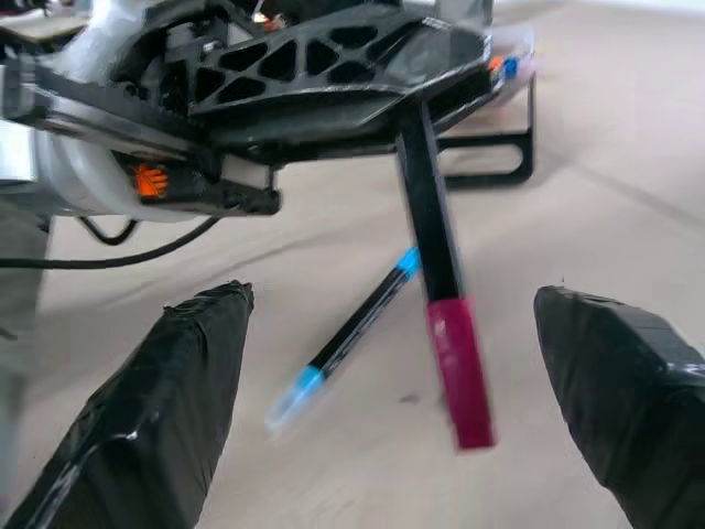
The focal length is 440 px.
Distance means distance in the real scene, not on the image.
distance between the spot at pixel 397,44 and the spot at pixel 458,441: 87 mm
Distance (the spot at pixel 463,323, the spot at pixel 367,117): 49 mm
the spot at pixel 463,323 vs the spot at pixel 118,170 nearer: the spot at pixel 463,323
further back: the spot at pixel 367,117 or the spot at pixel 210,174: the spot at pixel 210,174
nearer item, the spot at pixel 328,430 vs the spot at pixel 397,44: the spot at pixel 397,44
